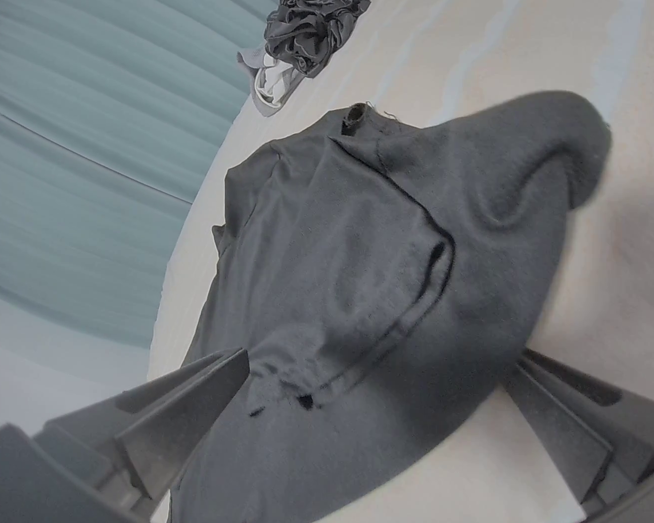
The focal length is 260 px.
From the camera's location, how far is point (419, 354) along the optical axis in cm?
8.7

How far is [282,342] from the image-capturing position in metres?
0.15

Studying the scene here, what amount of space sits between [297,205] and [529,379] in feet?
0.61

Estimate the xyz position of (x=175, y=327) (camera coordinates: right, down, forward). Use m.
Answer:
(-0.370, 0.169, 0.592)

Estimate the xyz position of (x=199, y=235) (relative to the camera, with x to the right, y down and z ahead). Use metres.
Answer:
(-0.348, -0.063, 0.669)

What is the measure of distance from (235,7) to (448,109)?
5.305ft

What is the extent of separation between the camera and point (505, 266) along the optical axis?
0.225 ft

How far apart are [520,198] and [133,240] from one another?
2.06 metres

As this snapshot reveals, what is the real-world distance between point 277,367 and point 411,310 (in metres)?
0.09

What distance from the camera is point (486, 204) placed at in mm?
74

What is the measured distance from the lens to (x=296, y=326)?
146 mm

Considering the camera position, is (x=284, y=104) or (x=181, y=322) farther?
(x=181, y=322)

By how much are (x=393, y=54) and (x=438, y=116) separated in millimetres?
107

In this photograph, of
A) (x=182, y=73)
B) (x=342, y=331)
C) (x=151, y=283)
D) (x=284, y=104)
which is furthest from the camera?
(x=151, y=283)

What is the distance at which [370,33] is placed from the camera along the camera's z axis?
21.6cm

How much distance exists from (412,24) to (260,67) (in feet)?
1.04

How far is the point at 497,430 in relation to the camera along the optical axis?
64 millimetres

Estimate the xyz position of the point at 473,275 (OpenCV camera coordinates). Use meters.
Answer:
(0.048, 0.006, 0.076)

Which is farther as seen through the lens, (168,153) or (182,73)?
(168,153)

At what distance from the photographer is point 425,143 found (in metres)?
0.10

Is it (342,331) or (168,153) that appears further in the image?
(168,153)

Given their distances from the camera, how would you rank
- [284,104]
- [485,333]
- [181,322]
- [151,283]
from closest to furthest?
[485,333] < [284,104] < [181,322] < [151,283]

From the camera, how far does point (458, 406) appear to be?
0.238 ft
